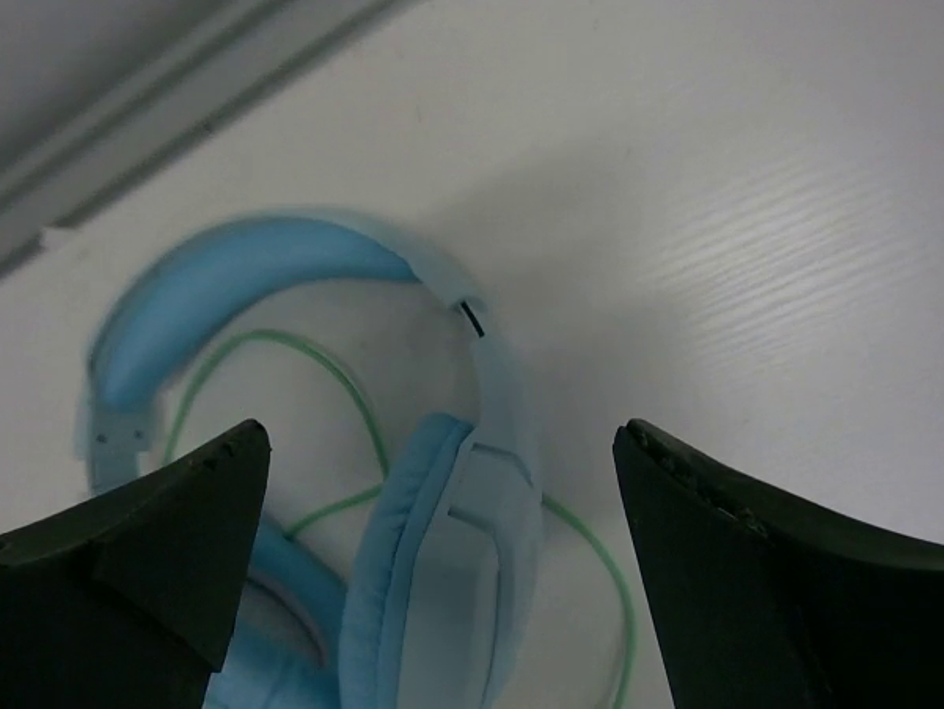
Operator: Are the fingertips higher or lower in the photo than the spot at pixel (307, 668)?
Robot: Higher
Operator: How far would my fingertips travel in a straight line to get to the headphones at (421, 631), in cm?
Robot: Approx. 7.2 cm
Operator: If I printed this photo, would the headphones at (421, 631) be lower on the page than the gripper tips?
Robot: Yes
